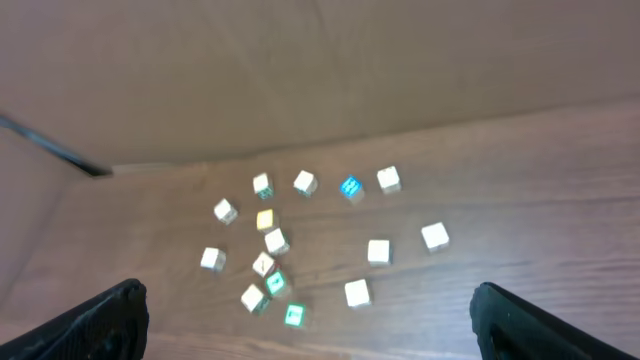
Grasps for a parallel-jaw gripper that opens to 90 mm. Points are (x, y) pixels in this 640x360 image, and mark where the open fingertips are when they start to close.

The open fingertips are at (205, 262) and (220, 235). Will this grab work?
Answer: No

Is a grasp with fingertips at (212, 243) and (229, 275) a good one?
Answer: Yes

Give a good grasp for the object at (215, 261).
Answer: [[208, 276], [222, 247]]

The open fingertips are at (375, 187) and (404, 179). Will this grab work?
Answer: Yes

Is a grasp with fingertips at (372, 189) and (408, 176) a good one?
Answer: Yes

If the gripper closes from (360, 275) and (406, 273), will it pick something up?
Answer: No

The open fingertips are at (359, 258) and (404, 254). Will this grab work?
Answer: Yes

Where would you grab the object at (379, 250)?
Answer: [[365, 255], [399, 255]]

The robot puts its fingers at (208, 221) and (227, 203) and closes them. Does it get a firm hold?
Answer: No

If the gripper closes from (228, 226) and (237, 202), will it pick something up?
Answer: Yes

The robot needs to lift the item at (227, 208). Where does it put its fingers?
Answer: [[219, 223], [238, 204]]

